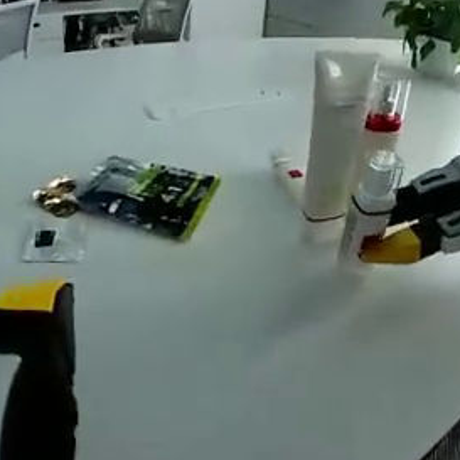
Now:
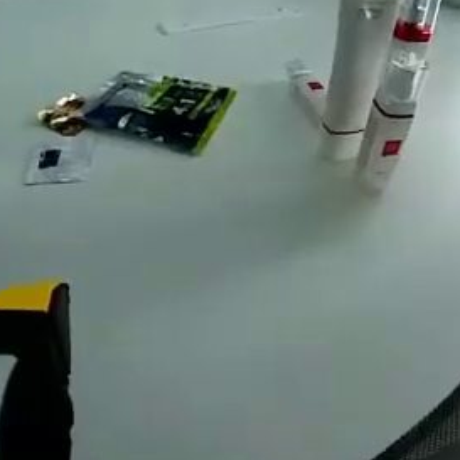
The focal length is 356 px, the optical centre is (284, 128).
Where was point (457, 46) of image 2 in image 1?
[436, 117]
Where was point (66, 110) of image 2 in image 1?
[59, 192]
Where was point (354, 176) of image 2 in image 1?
[336, 263]
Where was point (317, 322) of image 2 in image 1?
[301, 394]
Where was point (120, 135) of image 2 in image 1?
[111, 220]
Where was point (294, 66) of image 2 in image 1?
[276, 153]
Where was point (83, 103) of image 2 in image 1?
[75, 186]
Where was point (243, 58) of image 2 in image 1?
[227, 144]
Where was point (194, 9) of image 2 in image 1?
[180, 92]
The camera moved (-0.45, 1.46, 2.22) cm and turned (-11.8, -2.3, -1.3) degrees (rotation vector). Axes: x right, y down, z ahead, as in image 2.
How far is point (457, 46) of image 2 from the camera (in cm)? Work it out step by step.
Same point in image 1: (436, 117)
Lens distortion: too large to triangulate
Depth ≈ 64.7 cm
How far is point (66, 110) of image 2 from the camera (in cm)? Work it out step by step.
Same point in image 1: (59, 192)
Lens distortion: too large to triangulate
Depth ≈ 34.0 cm
